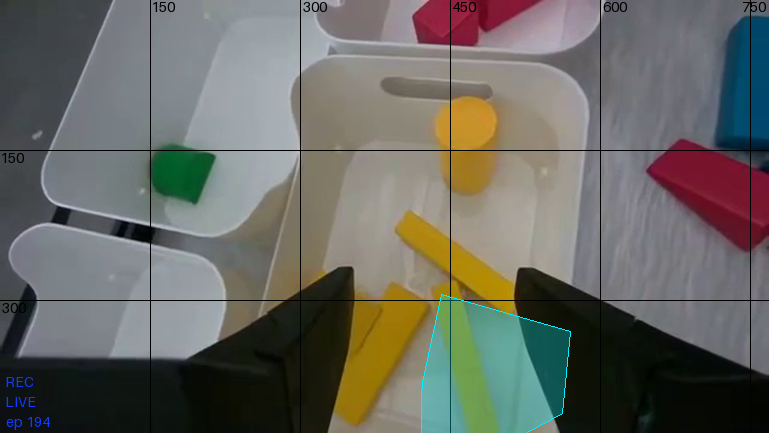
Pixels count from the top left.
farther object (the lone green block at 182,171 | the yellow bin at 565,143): lone green block
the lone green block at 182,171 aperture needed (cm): 4
